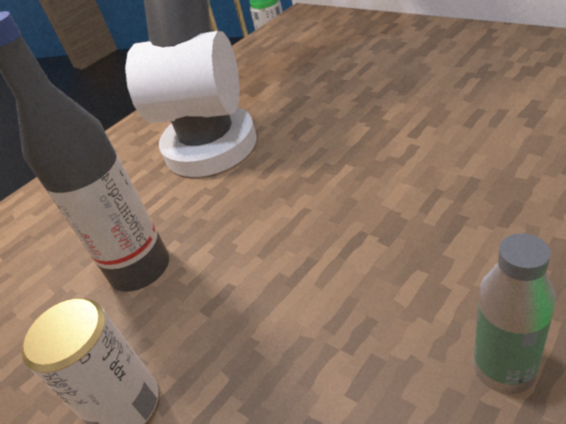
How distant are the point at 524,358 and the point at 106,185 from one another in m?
0.389

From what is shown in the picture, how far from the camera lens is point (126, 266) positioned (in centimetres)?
54.2

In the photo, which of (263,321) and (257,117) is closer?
(263,321)

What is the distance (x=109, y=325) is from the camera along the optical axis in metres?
0.392

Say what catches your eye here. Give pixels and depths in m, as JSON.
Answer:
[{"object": "bottle", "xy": [80, 170], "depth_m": 0.460}]

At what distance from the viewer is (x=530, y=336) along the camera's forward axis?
13.57 inches

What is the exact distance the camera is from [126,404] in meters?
0.416

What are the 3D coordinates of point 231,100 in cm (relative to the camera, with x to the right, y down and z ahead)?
(-7.0, -15.1, 67.4)

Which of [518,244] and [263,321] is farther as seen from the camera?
[263,321]

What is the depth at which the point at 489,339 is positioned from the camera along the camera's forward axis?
0.367 metres

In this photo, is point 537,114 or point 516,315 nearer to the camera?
point 516,315

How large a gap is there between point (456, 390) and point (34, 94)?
433 millimetres

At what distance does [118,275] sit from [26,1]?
3538 mm

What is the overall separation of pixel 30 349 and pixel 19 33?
0.829ft

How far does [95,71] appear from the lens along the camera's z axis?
3.258 m

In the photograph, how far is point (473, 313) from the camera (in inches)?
18.09

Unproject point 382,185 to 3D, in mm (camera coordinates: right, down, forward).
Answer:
(122, -33, 614)

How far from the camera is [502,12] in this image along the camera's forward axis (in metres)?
0.849
